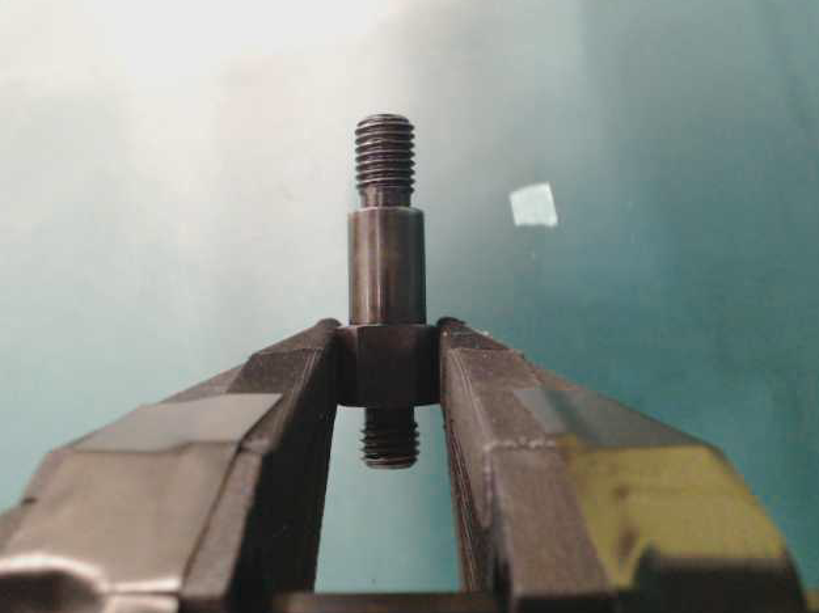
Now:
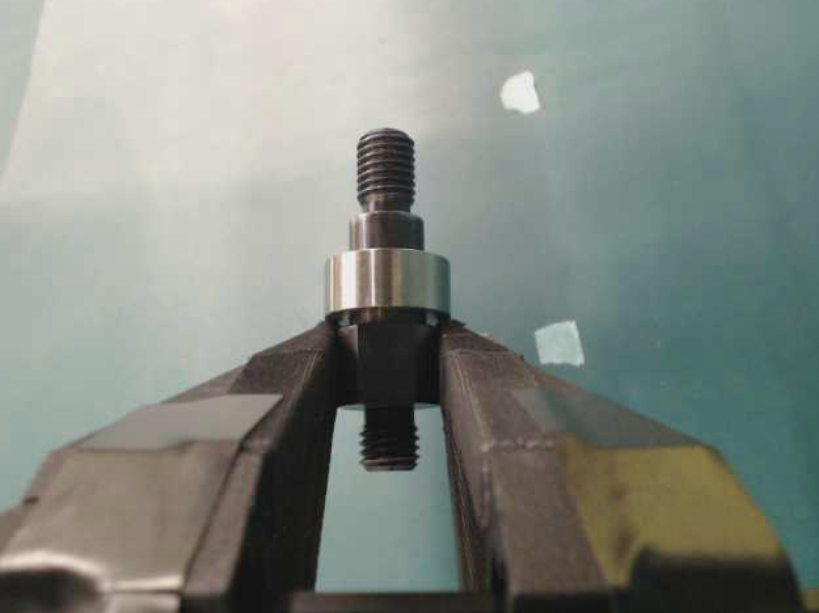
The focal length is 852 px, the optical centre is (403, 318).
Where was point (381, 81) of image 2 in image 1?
out of view
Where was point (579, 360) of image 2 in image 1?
[552, 221]
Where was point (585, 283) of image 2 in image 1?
[559, 148]
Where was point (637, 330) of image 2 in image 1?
[609, 192]
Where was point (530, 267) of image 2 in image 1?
[505, 135]
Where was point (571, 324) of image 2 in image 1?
[545, 187]
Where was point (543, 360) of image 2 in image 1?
[517, 222]
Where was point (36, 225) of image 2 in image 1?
[18, 107]
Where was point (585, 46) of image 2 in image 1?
out of view
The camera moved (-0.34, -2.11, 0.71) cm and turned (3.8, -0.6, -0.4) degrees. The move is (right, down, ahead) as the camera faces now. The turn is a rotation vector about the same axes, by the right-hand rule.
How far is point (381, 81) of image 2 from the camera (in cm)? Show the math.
Same point in image 1: out of view, so can't triangulate
Depth by eye ≈ 27.4 cm
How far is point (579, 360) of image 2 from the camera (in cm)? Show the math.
Same point in image 1: (552, 221)
Lens distortion: small
With the camera's turn undone = (552, 221) rotated by (-3.8, 0.6, 0.4) degrees = (561, 279)
Shift in y = 279 − 360 = -81 px
Pixels from centre = 279 − 318 = -39 px
Depth = (focal length × move down − pixels from centre × move ahead) / shift = (852 × (-2.11) − (-39) × 0.71) / (-81) = (-1797.72 − (-27.69)) / (-81) = -1770.03 / (-81) = 21.9 cm
